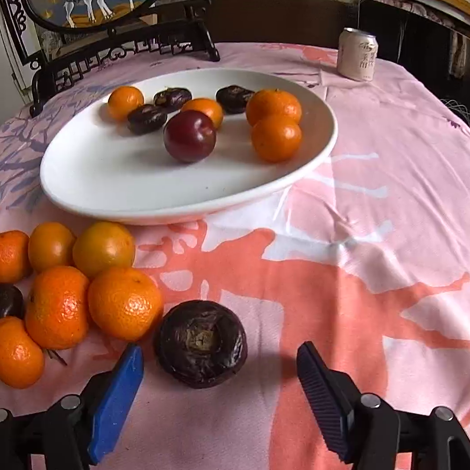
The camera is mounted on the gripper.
Q1. Would pushing the small orange at 125,302 to the right, as seen from the camera, move it toward the dark fruit at 199,340?
A1. yes

Q2. To tow the dark fruit at 199,340 farther from the small orange at 125,302, which way should the robot drag it, right or left?
A2. right

